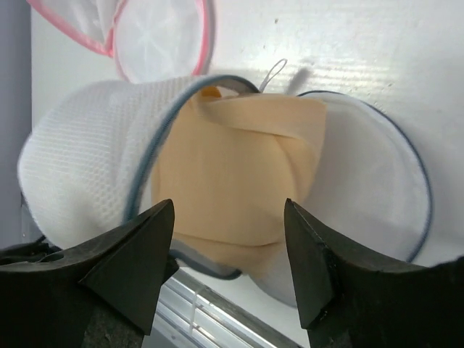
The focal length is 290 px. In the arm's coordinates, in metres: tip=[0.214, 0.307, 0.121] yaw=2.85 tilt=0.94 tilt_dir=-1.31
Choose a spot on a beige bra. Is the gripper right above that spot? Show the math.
Beige bra: at (239, 175)
Where the gripper would land: (268, 195)
Offset right in the image ≈ -0.017 m
Offset up in the image ≈ 0.013 m
Image right, in the arm's axes = (cos(yaw), sin(yaw)) = (cos(2.85), sin(2.85)) = (-0.958, 0.287)
Image up, in the arm's axes = (-sin(yaw), cos(yaw)) = (-0.287, -0.958)
Move = offset right × image right + offset up × image up = -0.017 × (-0.958, 0.287) + 0.013 × (-0.287, -0.958) = (0.013, -0.017) m
Goal = tip + move = (0.214, 0.307) + (0.013, -0.017) = (0.227, 0.290) m
Distance to move = √(0.013² + (-0.017)²) = 0.021 m
Lined up (within 0.02 m)? 0.021 ≥ 0.02, so no
